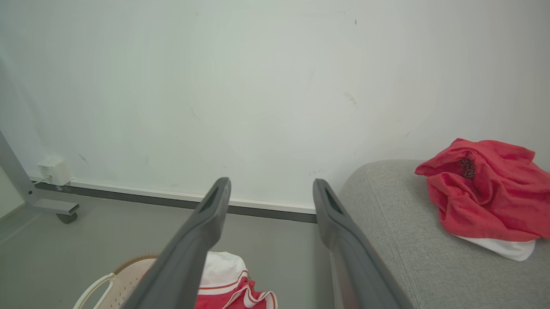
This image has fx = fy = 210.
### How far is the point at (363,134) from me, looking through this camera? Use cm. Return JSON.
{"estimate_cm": 57}

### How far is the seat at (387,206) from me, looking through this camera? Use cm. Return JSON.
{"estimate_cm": 34}

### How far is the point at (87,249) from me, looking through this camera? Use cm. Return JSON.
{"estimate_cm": 63}

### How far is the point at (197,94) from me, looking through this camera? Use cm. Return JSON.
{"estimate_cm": 57}

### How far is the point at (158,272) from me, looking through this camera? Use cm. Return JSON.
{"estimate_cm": 6}

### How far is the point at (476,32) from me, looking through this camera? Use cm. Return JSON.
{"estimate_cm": 41}

